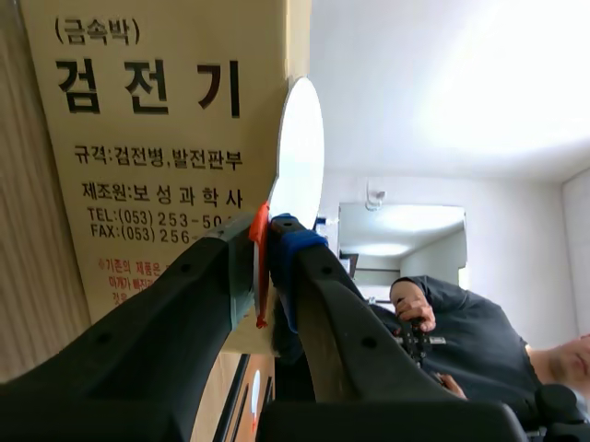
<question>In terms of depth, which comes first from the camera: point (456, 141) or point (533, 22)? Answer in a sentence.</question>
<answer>Point (533, 22) is in front.</answer>
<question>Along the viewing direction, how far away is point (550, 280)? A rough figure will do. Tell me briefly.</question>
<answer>2.5 metres from the camera.</answer>
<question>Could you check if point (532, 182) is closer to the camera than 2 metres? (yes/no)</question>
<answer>No.</answer>
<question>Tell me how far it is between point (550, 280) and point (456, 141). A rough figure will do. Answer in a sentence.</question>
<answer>That's roughly 1.2 metres.</answer>
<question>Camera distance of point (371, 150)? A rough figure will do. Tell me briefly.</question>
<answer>2.4 metres.</answer>
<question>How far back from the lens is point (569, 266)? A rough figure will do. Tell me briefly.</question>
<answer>2.5 metres or so.</answer>
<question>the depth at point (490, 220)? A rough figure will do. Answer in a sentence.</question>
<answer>Its depth is about 2.6 metres.</answer>
